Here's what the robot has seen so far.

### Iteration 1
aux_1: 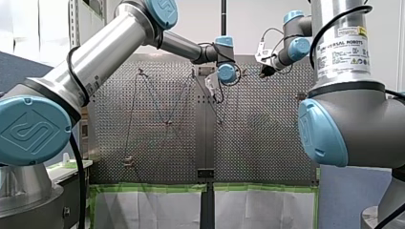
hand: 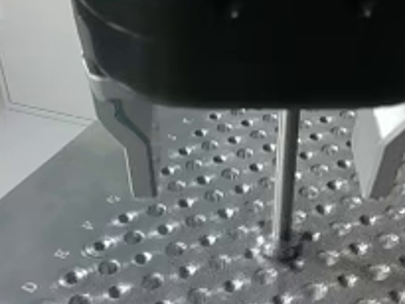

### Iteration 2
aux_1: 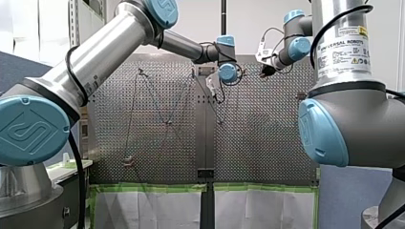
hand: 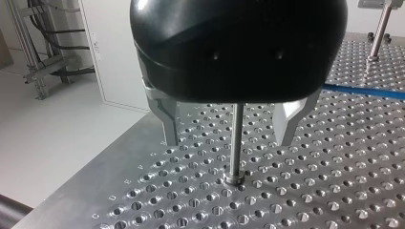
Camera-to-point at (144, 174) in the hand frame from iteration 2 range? 25.8 centimeters.
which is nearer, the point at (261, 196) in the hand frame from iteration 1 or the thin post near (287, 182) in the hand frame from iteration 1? The thin post near (287, 182) in the hand frame from iteration 1.
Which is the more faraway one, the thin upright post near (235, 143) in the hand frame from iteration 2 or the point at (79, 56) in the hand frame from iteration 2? The point at (79, 56) in the hand frame from iteration 2.
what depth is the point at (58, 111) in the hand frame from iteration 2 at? 170.4 centimeters.
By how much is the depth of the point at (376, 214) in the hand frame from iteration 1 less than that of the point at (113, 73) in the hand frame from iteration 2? 134.3 centimeters.
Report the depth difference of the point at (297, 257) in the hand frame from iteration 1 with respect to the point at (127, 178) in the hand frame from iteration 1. -4.9 centimeters.
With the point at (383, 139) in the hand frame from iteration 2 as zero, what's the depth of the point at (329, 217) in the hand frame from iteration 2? -8.1 centimeters.
